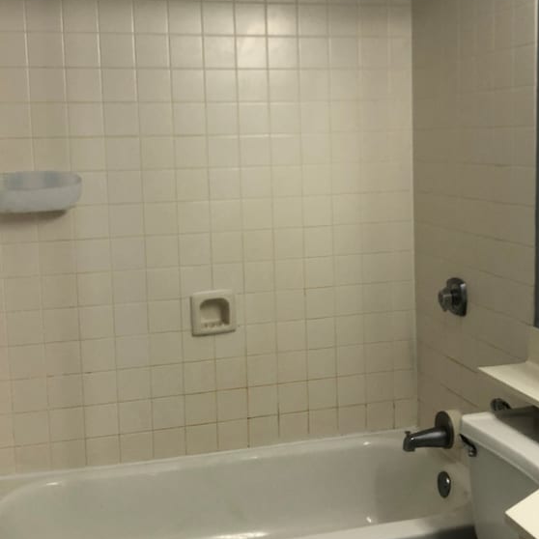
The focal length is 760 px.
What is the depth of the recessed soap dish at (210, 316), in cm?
251.8
